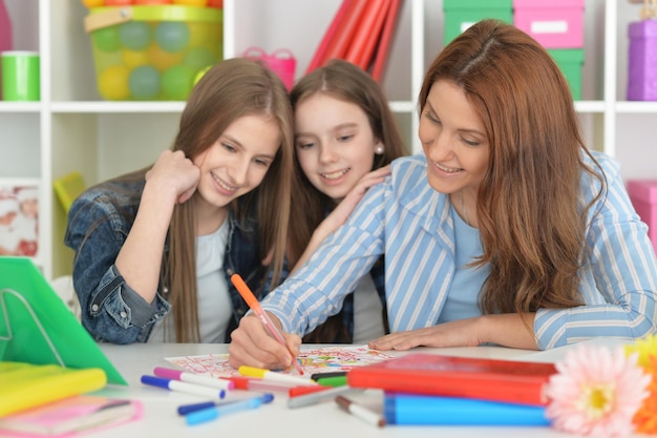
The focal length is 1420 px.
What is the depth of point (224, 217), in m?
2.31
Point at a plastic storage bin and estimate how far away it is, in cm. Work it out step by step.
Pixel: (152, 49)
Opposite edges: (93, 59), (221, 39)
Apparent span = √((221 − 93)² + (59 − 39)²) = 130 px
Physical span ≈ 23.9 cm
Depth = focal length × physical span ÷ apparent span = 1420 × 23.9 ÷ 130 = 261.1 cm
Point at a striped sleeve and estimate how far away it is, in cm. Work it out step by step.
Pixel: (332, 268)
Opposite edges: (283, 329), (388, 188)
Apparent span = √((388 − 283)² + (329 − 188)²) = 176 px
Physical span ≈ 25.3 cm
Depth = focal length × physical span ÷ apparent span = 1420 × 25.3 ÷ 176 = 204.1 cm
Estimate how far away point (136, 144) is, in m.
2.91
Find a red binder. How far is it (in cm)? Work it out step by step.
Pixel: (458, 378)
Opposite edges: (346, 374), (546, 382)
Apparent span = √((546 − 346)² + (382 − 374)²) = 200 px
Physical span ≈ 19.9 cm
Depth = focal length × physical span ÷ apparent span = 1420 × 19.9 ÷ 200 = 141.3 cm
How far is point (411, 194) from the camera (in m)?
2.11
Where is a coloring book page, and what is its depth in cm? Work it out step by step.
Pixel: (303, 358)
Opposite edges: (165, 358), (391, 356)
Apparent span = √((391 − 165)² + (358 − 356)²) = 226 px
Physical span ≈ 26.9 cm
Depth = focal length × physical span ÷ apparent span = 1420 × 26.9 ÷ 226 = 169.0 cm
